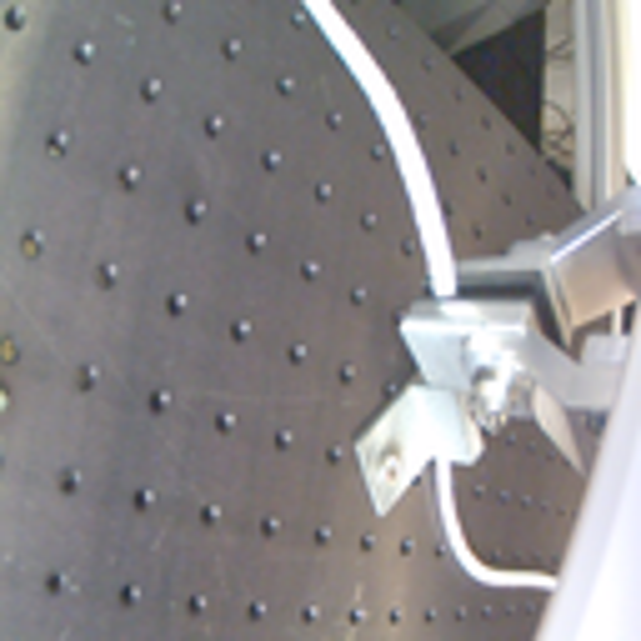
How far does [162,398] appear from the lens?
0.17m

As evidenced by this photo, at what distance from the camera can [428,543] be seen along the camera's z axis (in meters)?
0.24

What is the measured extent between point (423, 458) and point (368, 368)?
1.72 inches

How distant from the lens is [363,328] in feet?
0.71

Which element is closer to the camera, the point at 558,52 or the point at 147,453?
the point at 147,453

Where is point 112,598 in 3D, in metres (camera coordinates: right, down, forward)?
(-0.065, 0.067, 0.152)

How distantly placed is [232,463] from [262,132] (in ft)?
0.30

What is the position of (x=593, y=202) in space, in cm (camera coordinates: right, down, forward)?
(24.9, -7.8, 42.4)

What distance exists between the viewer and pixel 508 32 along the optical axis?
841 mm

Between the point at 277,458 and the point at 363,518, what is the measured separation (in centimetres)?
4.8

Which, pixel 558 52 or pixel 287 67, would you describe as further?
pixel 558 52

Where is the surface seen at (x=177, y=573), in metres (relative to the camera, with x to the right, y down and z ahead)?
(-0.047, 0.064, 0.166)

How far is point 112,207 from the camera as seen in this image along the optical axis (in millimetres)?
157

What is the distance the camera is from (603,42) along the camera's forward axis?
43.1 cm

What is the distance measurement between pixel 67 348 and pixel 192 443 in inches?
1.90

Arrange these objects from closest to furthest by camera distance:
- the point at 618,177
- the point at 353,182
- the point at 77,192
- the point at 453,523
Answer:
the point at 77,192 < the point at 353,182 < the point at 453,523 < the point at 618,177

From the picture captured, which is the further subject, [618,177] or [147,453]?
[618,177]

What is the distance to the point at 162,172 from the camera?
0.17m

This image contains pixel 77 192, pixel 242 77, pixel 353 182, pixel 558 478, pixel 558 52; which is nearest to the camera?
pixel 77 192

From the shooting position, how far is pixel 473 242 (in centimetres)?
26.3

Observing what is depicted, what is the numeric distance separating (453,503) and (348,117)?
145mm

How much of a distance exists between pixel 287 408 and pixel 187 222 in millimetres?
63

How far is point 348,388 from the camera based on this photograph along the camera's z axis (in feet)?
0.69
